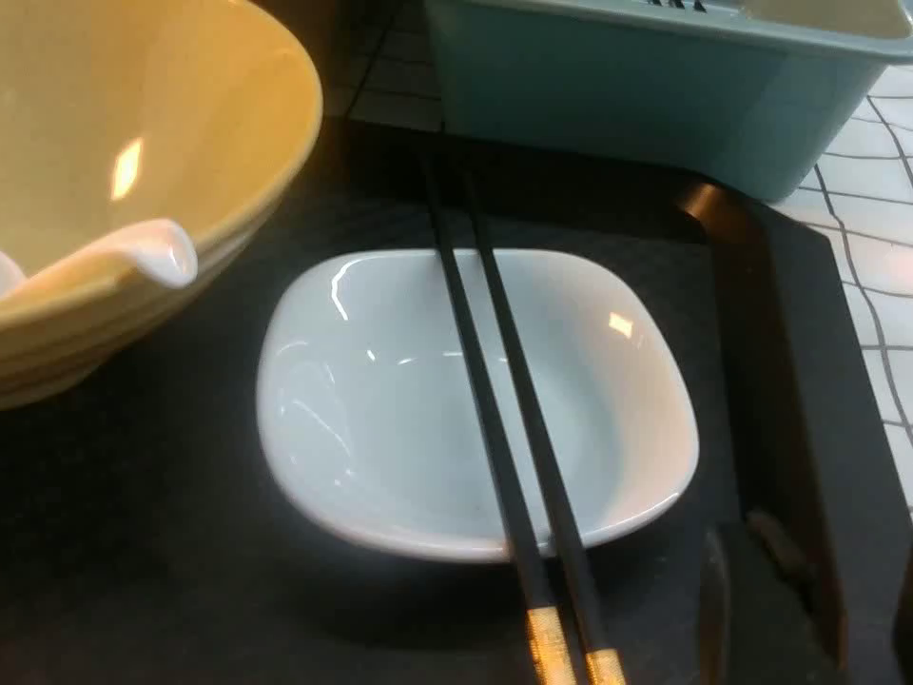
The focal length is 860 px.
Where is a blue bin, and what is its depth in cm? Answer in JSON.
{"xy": [715, 91], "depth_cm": 33.0}
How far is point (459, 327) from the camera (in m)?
0.275
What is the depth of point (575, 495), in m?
0.233
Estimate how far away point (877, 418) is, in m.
0.260
